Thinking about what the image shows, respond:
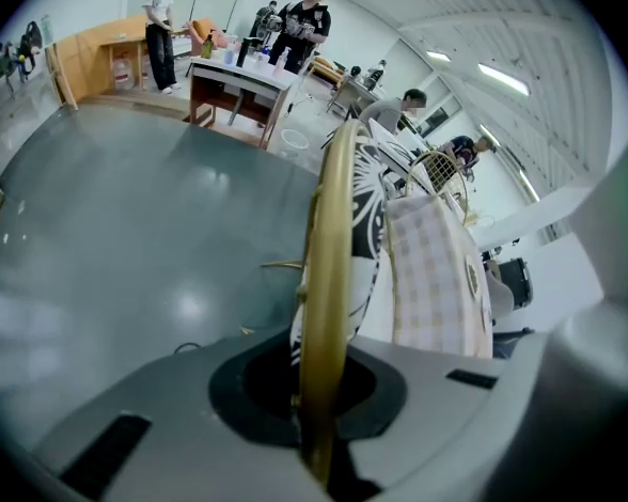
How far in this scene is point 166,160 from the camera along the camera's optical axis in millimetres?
608

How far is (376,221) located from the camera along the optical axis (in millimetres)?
85

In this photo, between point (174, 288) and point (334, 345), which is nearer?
point (334, 345)

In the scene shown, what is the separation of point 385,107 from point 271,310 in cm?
202.3

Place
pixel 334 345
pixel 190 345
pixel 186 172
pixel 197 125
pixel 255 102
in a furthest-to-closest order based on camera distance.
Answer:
pixel 255 102 > pixel 197 125 > pixel 186 172 > pixel 190 345 > pixel 334 345

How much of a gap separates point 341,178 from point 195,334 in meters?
0.752

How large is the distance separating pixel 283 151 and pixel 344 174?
5.212 feet

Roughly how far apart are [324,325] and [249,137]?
5.258ft

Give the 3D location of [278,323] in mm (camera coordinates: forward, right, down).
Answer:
(699, -161, 334)

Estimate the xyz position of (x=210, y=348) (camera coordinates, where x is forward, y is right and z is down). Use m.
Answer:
(0.065, -0.051, 0.050)

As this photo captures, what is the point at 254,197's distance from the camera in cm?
83.1

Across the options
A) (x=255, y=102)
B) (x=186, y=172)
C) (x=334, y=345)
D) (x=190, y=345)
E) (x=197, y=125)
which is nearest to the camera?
(x=334, y=345)

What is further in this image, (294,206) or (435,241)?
(294,206)

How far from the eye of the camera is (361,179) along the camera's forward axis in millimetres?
88

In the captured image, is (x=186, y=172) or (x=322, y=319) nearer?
(x=322, y=319)

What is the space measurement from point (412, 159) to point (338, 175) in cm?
131.3

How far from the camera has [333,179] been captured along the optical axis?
73 mm

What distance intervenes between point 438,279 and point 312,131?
2.290 meters

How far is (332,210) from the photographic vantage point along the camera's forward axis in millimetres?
68

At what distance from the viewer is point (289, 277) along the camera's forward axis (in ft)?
2.618

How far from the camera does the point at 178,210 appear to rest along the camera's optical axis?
60.0 cm

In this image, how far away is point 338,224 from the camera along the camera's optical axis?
67 millimetres

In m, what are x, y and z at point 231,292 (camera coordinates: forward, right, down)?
(0.636, -0.355, 0.181)
